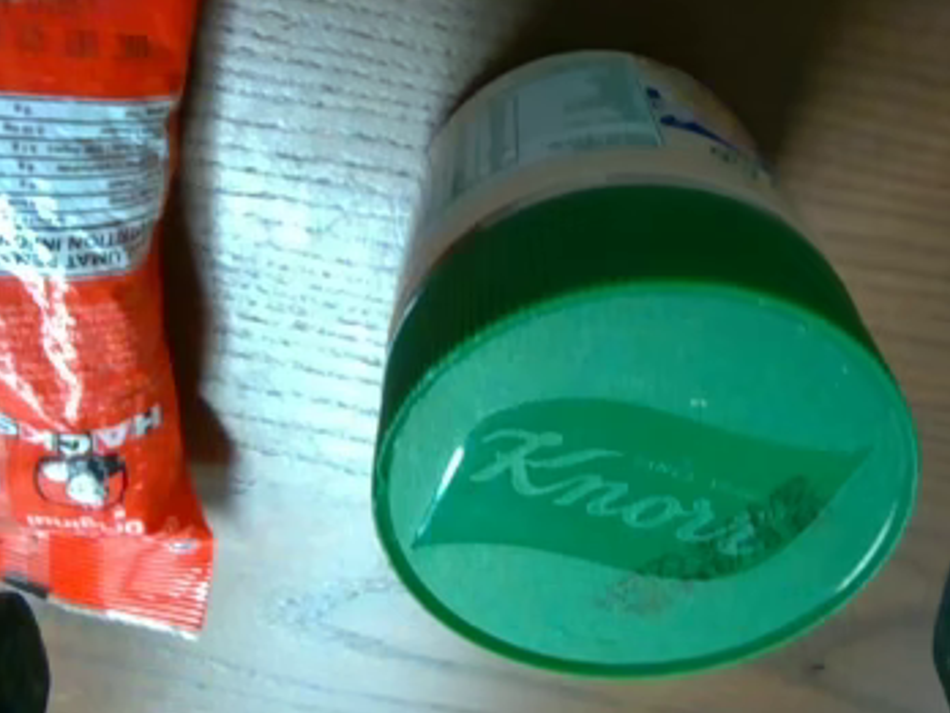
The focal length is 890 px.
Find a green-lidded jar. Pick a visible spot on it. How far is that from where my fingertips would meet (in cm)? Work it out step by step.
Where the fingertips would meet: pixel (464, 652), depth ≈ 9.5 cm
Green-lidded jar: pixel (648, 465), depth ≈ 10.1 cm
Ahead = object depth − fingertip depth = 10.1 − 9.5 = 0.6 cm
Right of the fingertips ≈ 2.1 cm
Down from the fingertips ≈ -1.9 cm
Straight-line distance = √(ahead² + right² + down²) = √(0.6² + 2.1² + (-1.9)²) = 2.9 cm
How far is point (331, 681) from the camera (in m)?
0.266
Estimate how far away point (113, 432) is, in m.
0.171
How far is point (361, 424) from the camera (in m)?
0.211
